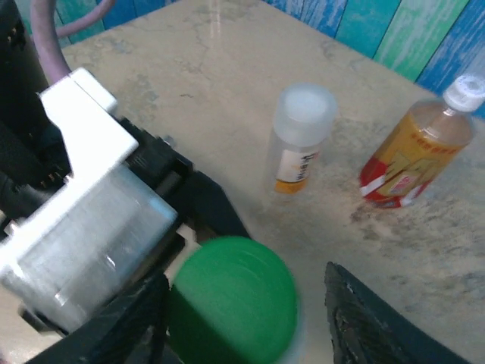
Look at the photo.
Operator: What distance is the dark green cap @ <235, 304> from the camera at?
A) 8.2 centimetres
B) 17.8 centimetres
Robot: A) 8.2 centimetres
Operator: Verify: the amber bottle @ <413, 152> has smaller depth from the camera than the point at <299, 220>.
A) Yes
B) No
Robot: A) Yes
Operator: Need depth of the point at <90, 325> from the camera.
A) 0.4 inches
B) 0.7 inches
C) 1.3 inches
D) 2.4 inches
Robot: D) 2.4 inches
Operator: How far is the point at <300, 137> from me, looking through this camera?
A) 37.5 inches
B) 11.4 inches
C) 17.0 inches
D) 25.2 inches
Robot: B) 11.4 inches
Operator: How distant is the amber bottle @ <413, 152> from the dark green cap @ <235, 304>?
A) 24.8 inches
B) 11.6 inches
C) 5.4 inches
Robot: B) 11.6 inches
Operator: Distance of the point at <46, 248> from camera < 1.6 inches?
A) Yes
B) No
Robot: B) No
